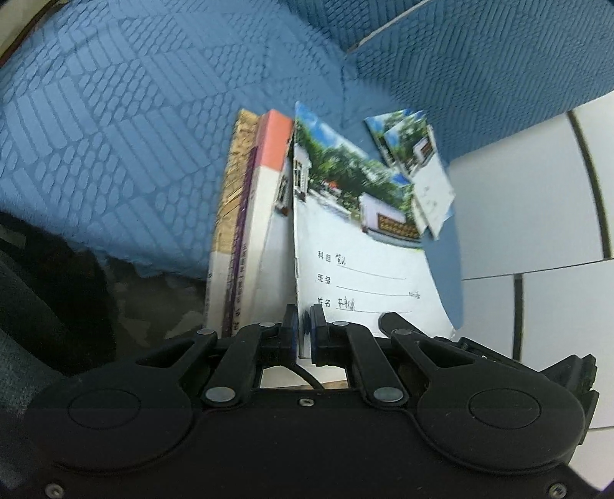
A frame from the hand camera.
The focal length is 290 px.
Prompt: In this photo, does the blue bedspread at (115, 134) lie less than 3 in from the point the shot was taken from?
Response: no

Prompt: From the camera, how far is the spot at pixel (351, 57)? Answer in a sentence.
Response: The depth is 14.5 in.

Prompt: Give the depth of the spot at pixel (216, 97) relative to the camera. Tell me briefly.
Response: Close to 9.2 in.

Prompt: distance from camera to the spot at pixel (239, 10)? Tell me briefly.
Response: 10.6 in from the camera.

